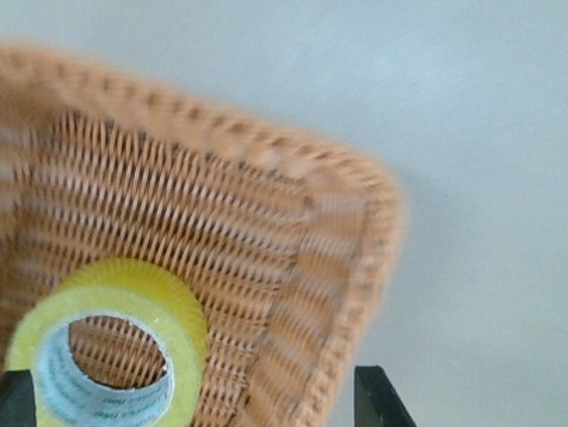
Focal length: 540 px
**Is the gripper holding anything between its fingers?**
No, nothing.

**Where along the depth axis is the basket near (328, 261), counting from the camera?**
30.0 centimetres.

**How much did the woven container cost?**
Can't tell from the photo.

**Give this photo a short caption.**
Roll of yellow tape in a wicker basket

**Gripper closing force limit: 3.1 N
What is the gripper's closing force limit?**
3.1 N

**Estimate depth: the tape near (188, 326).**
30.7 centimetres.

